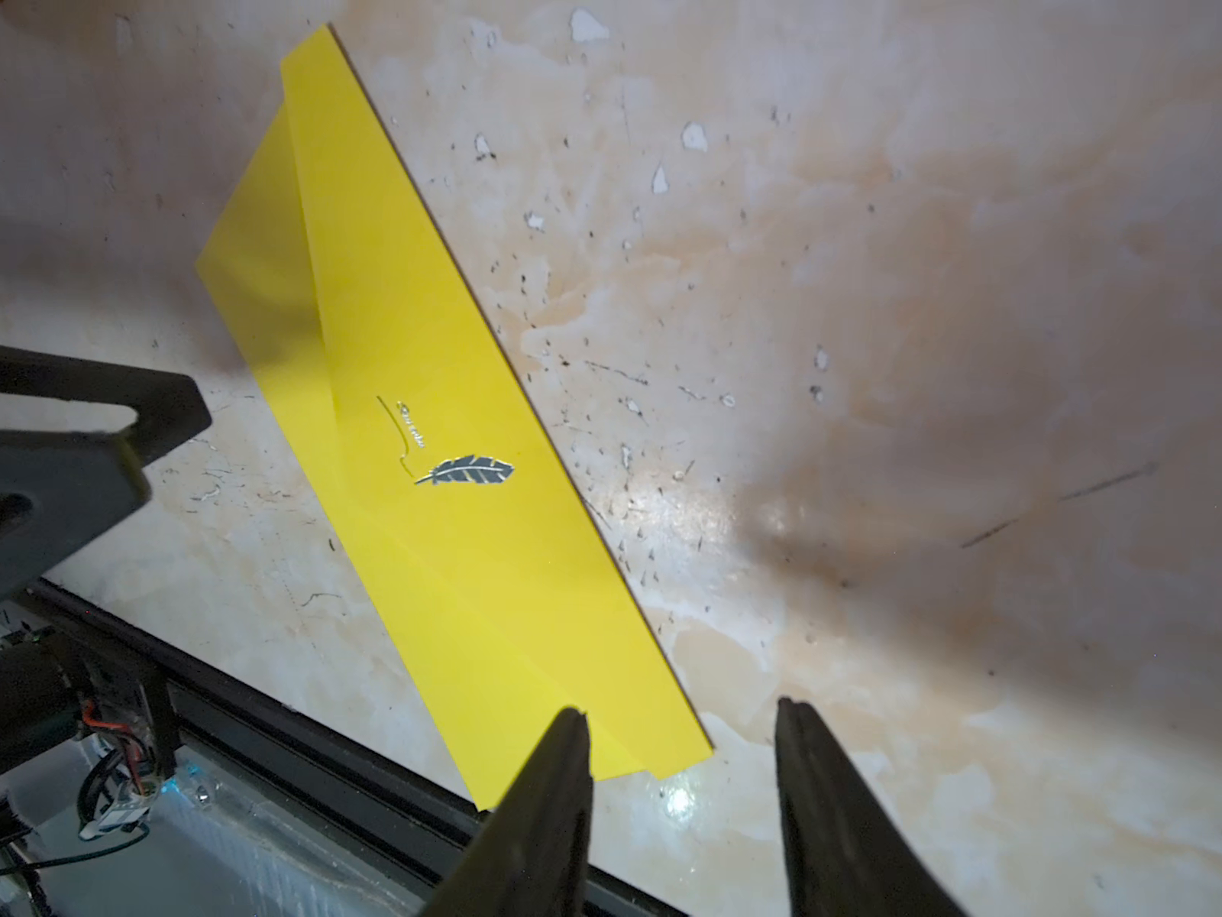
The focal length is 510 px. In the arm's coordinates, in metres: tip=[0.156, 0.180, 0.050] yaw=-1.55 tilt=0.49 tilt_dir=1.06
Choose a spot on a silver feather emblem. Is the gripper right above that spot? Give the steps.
Silver feather emblem: at (474, 469)
Spot straight below the gripper: (755, 618)
Offset right in the picture: about -0.090 m
Offset up in the picture: about 0.027 m
Picture right, in the arm's axes = (cos(yaw), sin(yaw)) = (cos(-1.55), sin(-1.55)) = (0.021, -1.000)
Picture up, in the arm's axes = (-sin(yaw), cos(yaw)) = (1.000, 0.021)
Move = offset right * picture right + offset up * picture up = -0.090 * (0.021, -1.000) + 0.027 * (1.000, 0.021) = (0.025, 0.091) m
New position = tip + move = (0.156, 0.180) + (0.025, 0.091) = (0.181, 0.271) m
Distance to move = sqrt(0.025^2 + 0.091^2) = 0.094 m
Lined up (within 0.02 m)? 0.094 >= 0.02, so no
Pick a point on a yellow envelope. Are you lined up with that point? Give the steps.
Yellow envelope: at (413, 431)
Spot straight below the gripper: (755, 618)
Offset right in the picture: about -0.115 m
Offset up in the picture: about 0.035 m
Picture right, in the arm's axes = (cos(yaw), sin(yaw)) = (cos(-1.55), sin(-1.55)) = (0.021, -1.000)
Picture up, in the arm's axes = (-sin(yaw), cos(yaw)) = (1.000, 0.021)
Move = offset right * picture right + offset up * picture up = -0.115 * (0.021, -1.000) + 0.035 * (1.000, 0.021) = (0.033, 0.116) m
New position = tip + move = (0.156, 0.180) + (0.033, 0.116) = (0.189, 0.296) m
Distance to move = sqrt(0.033^2 + 0.116^2) = 0.121 m
Lined up (within 0.02 m)? 0.121 >= 0.02, so no
